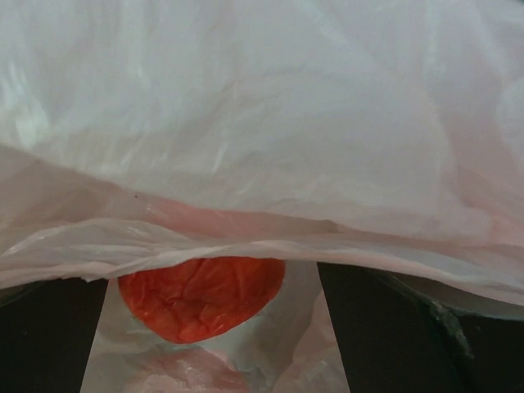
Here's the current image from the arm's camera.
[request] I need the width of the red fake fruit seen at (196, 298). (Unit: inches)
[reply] Around 1.2 inches, I'd say.
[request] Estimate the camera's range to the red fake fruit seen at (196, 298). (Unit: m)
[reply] Approximately 0.141 meters.
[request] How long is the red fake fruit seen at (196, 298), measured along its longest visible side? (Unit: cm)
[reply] Somewhere around 6.3 centimeters.
